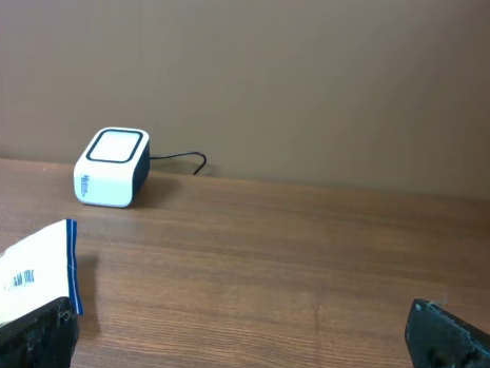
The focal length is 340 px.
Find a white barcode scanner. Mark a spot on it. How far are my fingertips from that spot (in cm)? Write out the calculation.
Where the fingertips would meet: at (241, 314), depth ≈ 9.5 cm
White barcode scanner: at (113, 163), depth ≈ 50.0 cm
Forward = object depth − fingertip depth = 50.0 − 9.5 = 40.5 cm
Right of the fingertips ≈ -18.9 cm
Down from the fingertips ≈ -7.1 cm
Total distance = √(forward² + right² + down²) = √(40.5² + (-18.9)² + (-7.1)²) = 45.3 cm
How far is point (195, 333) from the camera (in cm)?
31.3
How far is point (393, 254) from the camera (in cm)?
44.3
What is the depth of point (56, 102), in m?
0.614
